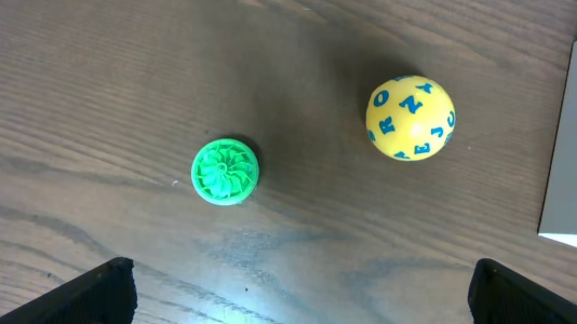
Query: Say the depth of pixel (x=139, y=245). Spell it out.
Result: twenty-nine centimetres
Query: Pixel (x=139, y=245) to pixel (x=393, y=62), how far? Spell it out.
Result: twenty-seven centimetres
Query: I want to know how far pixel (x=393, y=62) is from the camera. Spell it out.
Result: thirty-one centimetres
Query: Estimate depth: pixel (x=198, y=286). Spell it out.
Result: twenty-eight centimetres
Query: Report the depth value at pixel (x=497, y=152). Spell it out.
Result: thirty centimetres
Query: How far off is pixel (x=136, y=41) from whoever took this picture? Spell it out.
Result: thirty-two centimetres
